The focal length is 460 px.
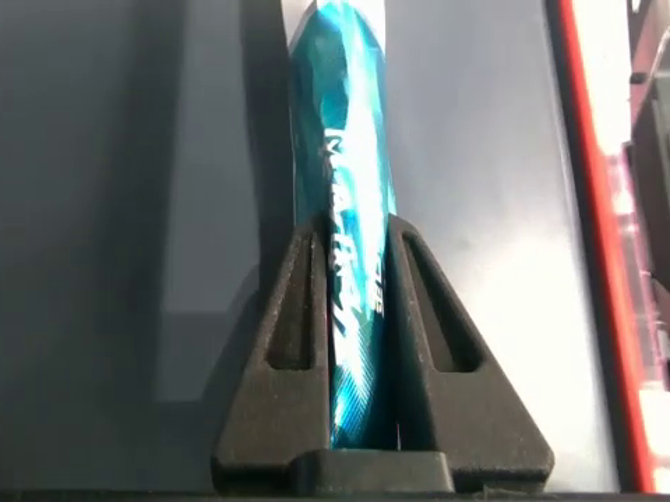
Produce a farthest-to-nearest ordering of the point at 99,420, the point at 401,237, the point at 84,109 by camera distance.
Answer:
the point at 84,109
the point at 99,420
the point at 401,237

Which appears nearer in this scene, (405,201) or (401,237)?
(401,237)

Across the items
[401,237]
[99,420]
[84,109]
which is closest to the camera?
[401,237]

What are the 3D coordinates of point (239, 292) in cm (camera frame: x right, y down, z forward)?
(-3.4, 1.5, 16.0)

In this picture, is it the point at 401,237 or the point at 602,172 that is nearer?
the point at 401,237

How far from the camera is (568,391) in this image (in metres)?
0.152

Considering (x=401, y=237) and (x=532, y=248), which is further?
(x=532, y=248)

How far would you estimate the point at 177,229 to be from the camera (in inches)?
6.58

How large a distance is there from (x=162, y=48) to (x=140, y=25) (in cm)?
1.6

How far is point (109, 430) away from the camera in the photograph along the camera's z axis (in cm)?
14.8

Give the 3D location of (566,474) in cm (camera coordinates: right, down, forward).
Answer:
(7.3, 7.1, 14.5)

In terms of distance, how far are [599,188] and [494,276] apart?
0.055m

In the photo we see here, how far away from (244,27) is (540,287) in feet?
0.512

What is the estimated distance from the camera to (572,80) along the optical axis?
186mm

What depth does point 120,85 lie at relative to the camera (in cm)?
18.5

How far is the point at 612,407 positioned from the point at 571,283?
0.042m

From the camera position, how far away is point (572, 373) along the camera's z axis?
0.154 meters

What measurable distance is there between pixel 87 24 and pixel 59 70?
0.024 metres

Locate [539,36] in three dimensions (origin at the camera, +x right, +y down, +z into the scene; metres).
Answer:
(0.083, -0.087, 0.190)

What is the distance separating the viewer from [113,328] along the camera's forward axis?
15.8 cm

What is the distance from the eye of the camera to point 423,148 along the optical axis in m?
0.176

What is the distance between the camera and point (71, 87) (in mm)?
185

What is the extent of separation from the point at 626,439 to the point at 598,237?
0.069m
